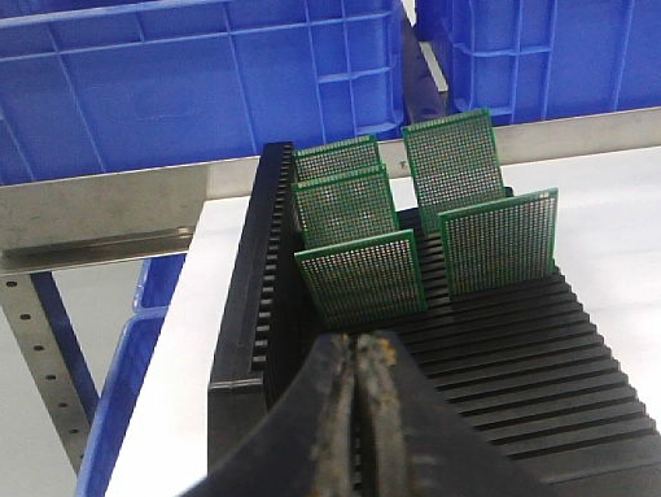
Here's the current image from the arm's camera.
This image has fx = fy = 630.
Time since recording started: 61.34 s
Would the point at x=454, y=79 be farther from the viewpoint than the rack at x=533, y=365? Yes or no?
Yes.
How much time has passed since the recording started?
61.34 s
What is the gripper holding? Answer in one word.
Nothing
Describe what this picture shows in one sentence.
A gripper points toward a black slotted rack holding five green circuit boards on a white surface, with blue plastic bins behind it.
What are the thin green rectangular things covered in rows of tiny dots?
They are blank prototyping circuit boards.
